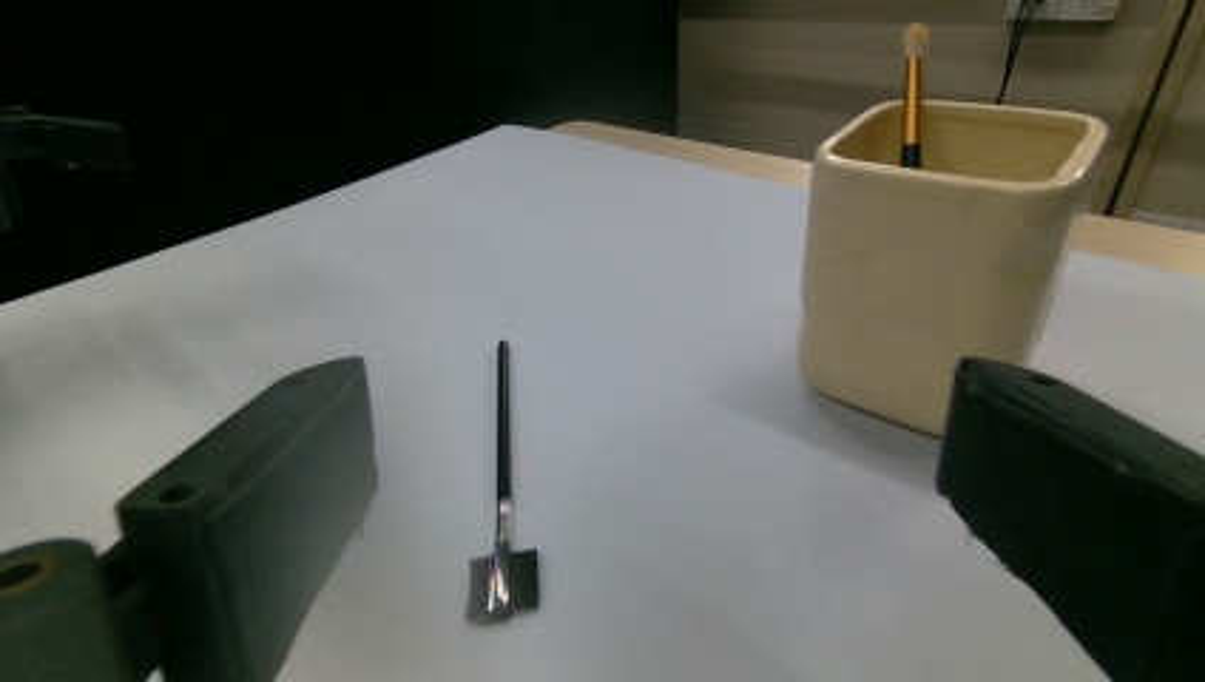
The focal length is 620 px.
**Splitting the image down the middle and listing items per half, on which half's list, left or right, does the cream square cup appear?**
Right.

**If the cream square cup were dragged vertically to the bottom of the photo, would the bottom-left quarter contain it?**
No.

